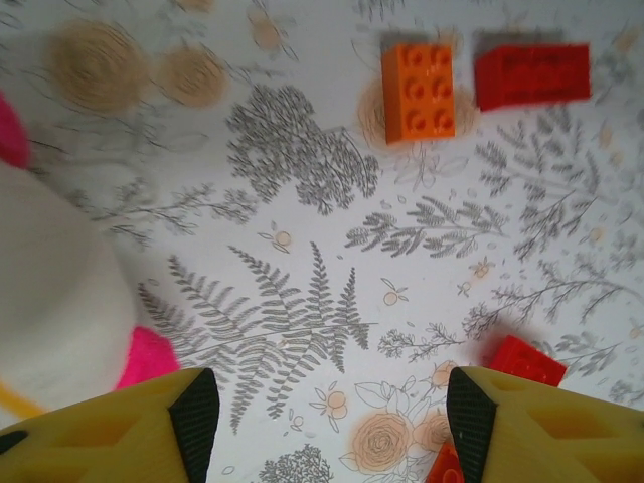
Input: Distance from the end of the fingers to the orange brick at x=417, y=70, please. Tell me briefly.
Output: It measures 168 mm.
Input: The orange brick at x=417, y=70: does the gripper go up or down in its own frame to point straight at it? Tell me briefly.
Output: Shift up.
